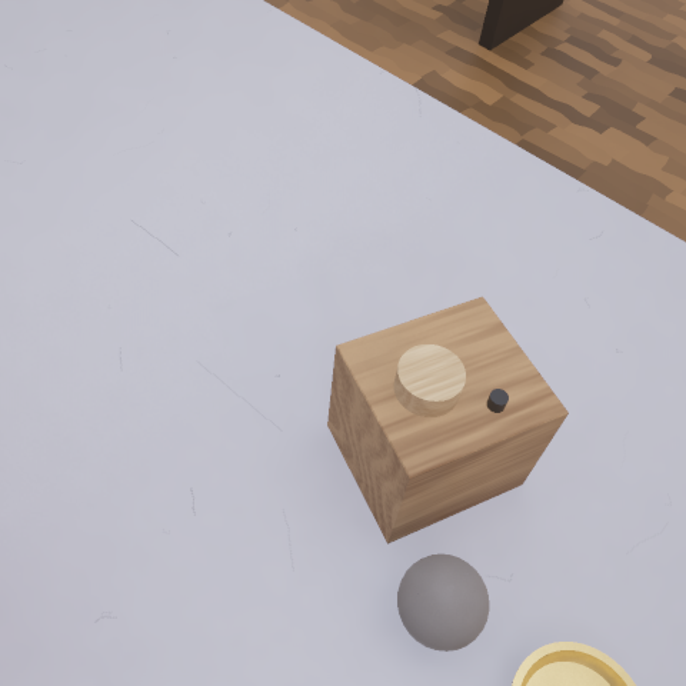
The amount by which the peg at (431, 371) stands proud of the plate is 0.012 metres.
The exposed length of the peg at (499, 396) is 0.006 metres.
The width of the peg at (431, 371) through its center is 0.027 metres.
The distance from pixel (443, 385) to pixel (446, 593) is 0.079 metres.
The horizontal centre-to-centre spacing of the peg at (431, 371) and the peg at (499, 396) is 0.028 metres.
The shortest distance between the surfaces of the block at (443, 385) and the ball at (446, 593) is 0.017 metres.
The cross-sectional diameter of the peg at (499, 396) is 0.008 metres.
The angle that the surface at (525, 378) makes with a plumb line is 90°.
